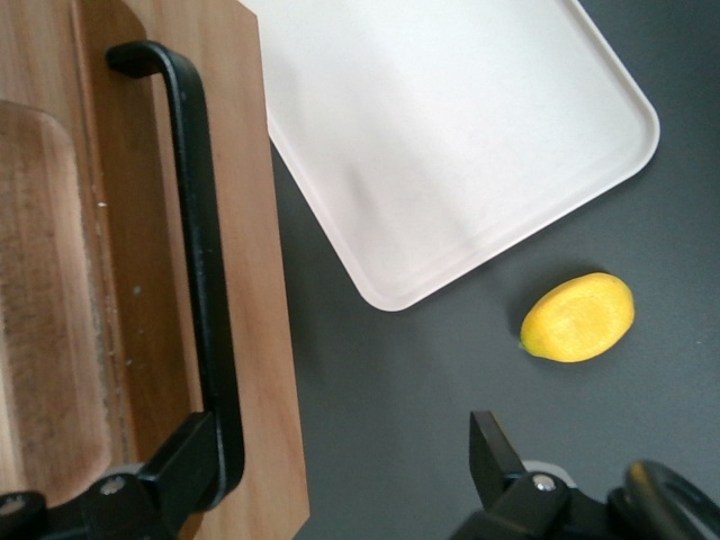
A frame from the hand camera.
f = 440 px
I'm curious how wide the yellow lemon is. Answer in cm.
5.7 cm.
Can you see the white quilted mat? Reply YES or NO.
NO.
